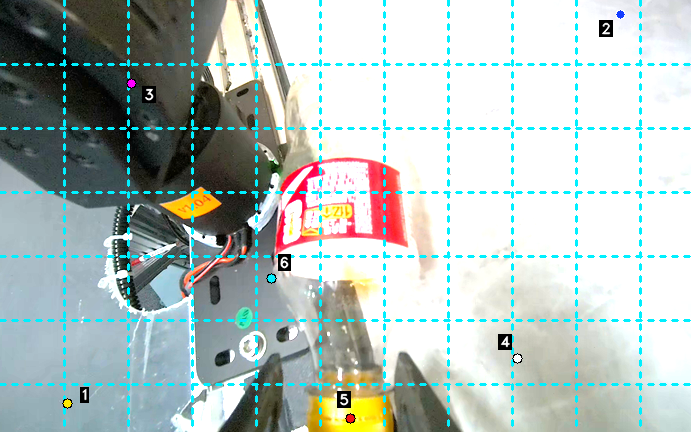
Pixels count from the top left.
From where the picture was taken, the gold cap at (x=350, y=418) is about 71 mm away.
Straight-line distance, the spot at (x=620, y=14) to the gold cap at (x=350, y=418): 264 mm.
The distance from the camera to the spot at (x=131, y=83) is 59 mm.
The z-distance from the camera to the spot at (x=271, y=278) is 141 mm.
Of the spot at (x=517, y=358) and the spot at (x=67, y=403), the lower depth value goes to the spot at (x=517, y=358).
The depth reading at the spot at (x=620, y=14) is 173 mm.
